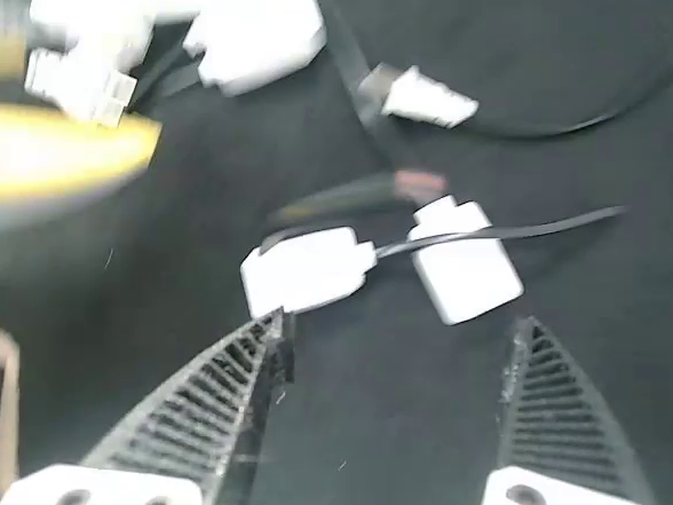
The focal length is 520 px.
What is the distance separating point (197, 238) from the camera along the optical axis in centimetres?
25.2

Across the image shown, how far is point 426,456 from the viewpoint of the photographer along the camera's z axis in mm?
238

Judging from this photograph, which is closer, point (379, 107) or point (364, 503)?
point (364, 503)

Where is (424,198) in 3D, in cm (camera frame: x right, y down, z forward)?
(4.2, -2.6, 25.1)

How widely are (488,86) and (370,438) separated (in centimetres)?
17.8

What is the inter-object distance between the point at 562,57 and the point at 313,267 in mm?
162

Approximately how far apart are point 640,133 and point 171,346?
24.8 centimetres

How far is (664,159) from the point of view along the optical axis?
0.25 m

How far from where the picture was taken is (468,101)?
257 millimetres

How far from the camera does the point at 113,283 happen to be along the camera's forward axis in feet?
0.82

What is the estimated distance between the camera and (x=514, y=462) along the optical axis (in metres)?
0.08

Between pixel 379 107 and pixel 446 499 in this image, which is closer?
pixel 446 499

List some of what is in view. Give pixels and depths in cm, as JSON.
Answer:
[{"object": "loose two-prong plug", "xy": [425, 92], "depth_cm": 25.0}]

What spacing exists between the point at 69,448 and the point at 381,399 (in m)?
0.15

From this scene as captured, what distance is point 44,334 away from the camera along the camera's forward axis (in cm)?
24.8

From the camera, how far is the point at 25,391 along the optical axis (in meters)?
0.24

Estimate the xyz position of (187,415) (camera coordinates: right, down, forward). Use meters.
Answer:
(-0.026, 0.029, 0.092)
